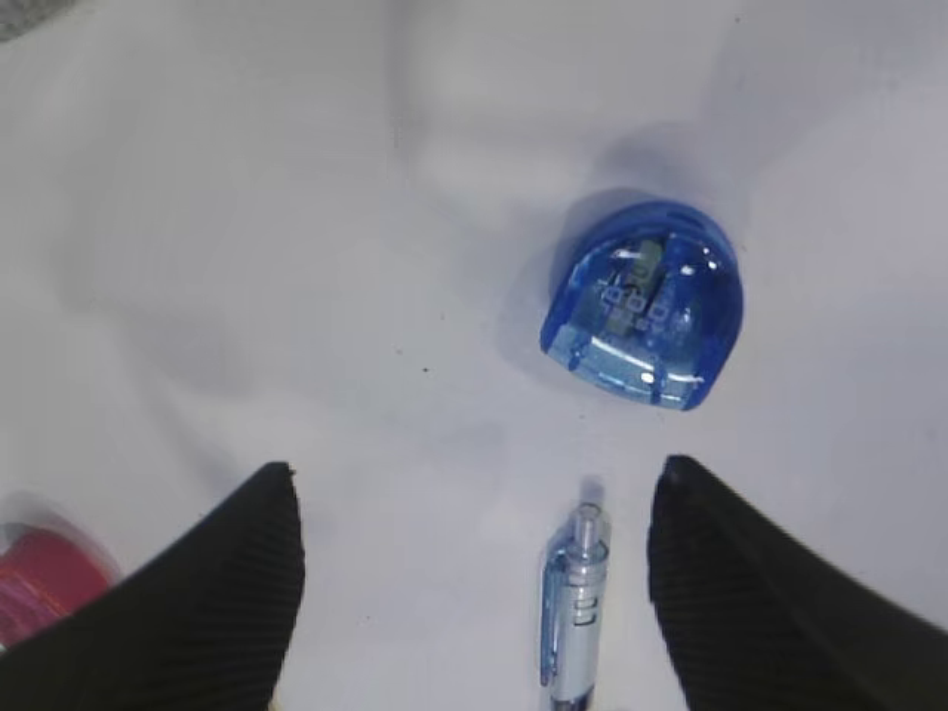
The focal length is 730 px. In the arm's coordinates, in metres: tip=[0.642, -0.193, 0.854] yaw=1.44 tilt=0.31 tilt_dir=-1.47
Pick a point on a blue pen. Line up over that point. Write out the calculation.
Blue pen: pixel (571, 619)
Going straight down, the gripper lands at: (535, 326)
Error right in the image: about 0.016 m
Error up in the image: about -0.075 m
Image right, in the arm's axes = (cos(yaw), sin(yaw)) = (cos(1.44), sin(1.44)) = (0.130, 0.991)
Image up, in the arm's axes = (-sin(yaw), cos(yaw)) = (-0.991, 0.130)
Move = error right * image right + error up * image up = 0.016 * (0.130, 0.991) + (-0.075) * (-0.991, 0.130) = (0.076, 0.006) m
Goal = tip + move = (0.642, -0.193) + (0.076, 0.006) = (0.718, -0.187) m
Distance to move = sqrt(0.076^2 + 0.006^2) = 0.076 m
Lined up already (within 0.02 m)? 0.076 >= 0.02, so no
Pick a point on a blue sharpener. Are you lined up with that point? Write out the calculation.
Blue sharpener: pixel (645, 319)
Going straight down, the gripper lands at: (535, 326)
Error right in the image: about 0.024 m
Error up in the image: about 0.013 m
Image right, in the arm's axes = (cos(yaw), sin(yaw)) = (cos(1.44), sin(1.44)) = (0.130, 0.991)
Image up, in the arm's axes = (-sin(yaw), cos(yaw)) = (-0.991, 0.130)
Move = error right * image right + error up * image up = 0.024 * (0.130, 0.991) + 0.013 * (-0.991, 0.130) = (-0.010, 0.025) m
Goal = tip + move = (0.642, -0.193) + (-0.010, 0.025) = (0.632, -0.168) m
Distance to move = sqrt((-0.010)^2 + 0.025^2) = 0.027 m
Lined up (within 0.02 m)? 0.027 >= 0.02, so no
